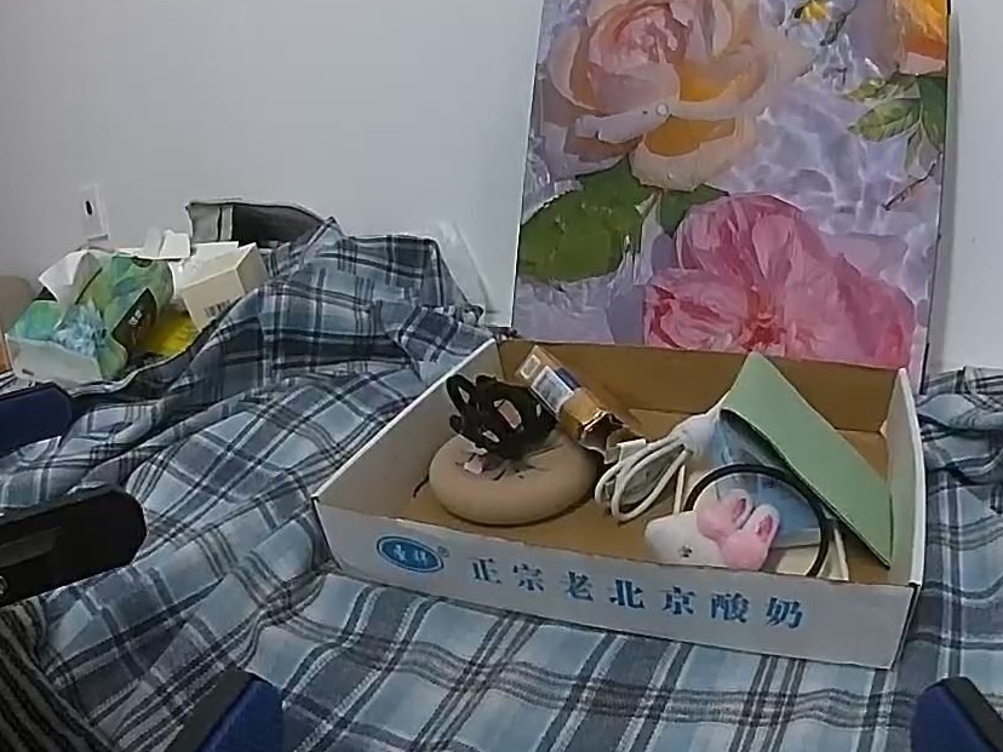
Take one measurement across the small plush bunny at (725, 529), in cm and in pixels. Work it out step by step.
Physical size: about 4.9 cm
Edge pixels: (650, 523), (775, 533)
Size in pixels = sqrt((775 - 650)^2 + (533 - 523)^2) = 125 px
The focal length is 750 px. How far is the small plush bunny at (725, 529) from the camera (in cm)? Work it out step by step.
Distance from the camera = focal length * physical size / size in pixels = 750 * 4.9 / 125 = 29.4 cm
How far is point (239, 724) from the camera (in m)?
0.084
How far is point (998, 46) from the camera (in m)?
0.395
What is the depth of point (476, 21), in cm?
55.3
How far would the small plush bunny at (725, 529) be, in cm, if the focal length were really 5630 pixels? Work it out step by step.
Distance from the camera = focal length * physical size / size in pixels = 5630 * 4.9 / 125 = 220.7 cm
